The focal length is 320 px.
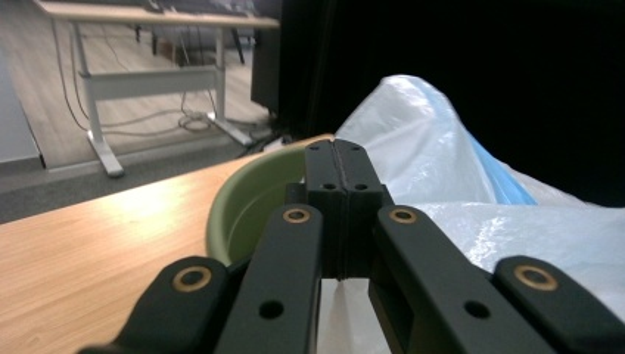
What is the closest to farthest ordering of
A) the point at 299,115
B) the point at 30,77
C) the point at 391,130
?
the point at 391,130 < the point at 299,115 < the point at 30,77

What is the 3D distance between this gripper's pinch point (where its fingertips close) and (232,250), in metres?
0.140

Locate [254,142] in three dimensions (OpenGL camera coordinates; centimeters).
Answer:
(-37.4, 22.3, -206.7)

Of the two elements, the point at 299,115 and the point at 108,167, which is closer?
the point at 108,167

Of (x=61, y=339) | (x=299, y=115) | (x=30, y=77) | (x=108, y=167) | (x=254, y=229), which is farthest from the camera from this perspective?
(x=30, y=77)

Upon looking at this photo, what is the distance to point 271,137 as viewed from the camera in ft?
7.055

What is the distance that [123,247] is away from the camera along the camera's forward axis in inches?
16.20

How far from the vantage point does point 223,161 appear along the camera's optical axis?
1.833 metres

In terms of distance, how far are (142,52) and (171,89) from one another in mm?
1997

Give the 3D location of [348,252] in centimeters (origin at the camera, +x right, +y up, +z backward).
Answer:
(1.0, -2.1, -9.1)

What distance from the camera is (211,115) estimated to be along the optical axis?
7.325 feet

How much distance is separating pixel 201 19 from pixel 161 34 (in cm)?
222.5

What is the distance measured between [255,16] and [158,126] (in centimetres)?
93.9

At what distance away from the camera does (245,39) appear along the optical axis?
12.793ft

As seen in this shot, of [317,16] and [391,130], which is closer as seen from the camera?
[391,130]

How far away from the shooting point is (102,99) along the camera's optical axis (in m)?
1.635

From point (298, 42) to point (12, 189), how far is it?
1.477 metres

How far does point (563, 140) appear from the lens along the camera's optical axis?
39.61 inches

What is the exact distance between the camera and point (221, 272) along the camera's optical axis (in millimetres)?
60

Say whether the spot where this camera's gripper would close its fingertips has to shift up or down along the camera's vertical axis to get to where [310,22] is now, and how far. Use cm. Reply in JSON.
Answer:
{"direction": "up", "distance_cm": 78.8}

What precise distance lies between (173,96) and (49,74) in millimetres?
996

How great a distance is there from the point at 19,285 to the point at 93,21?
1223 millimetres

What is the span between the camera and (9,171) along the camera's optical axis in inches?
55.30

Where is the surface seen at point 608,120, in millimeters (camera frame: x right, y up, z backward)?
(859, 165, -922)

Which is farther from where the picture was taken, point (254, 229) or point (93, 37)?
point (93, 37)

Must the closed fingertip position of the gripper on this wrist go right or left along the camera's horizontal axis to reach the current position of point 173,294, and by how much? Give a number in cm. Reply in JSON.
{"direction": "left", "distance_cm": 2.8}

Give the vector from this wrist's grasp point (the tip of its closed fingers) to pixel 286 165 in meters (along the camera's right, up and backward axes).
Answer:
(-0.027, 0.005, -0.168)
